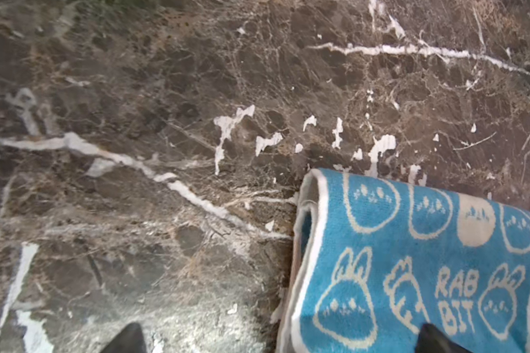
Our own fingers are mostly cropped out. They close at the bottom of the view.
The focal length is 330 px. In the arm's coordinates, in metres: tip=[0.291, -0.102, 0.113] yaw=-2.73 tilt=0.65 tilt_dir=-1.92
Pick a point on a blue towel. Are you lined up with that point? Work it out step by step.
Blue towel: pixel (418, 268)
Where the gripper would land, going straight down: (188, 249)
Offset right in the picture ≈ 0.174 m
Offset up in the picture ≈ -0.033 m
Picture right, in the arm's axes = (cos(yaw), sin(yaw)) = (cos(-2.73), sin(-2.73)) = (-0.916, -0.400)
Picture up, in the arm's axes = (-sin(yaw), cos(yaw)) = (0.400, -0.916)
Move = offset right × picture right + offset up × picture up = 0.174 × (-0.916, -0.400) + (-0.033) × (0.400, -0.916) = (-0.173, -0.039) m
Goal = tip + move = (0.291, -0.102) + (-0.173, -0.039) = (0.118, -0.141) m
Distance to move = √((-0.173)² + (-0.039)²) = 0.177 m
Lined up (within 0.02 m)? 0.177 ≥ 0.02, so no
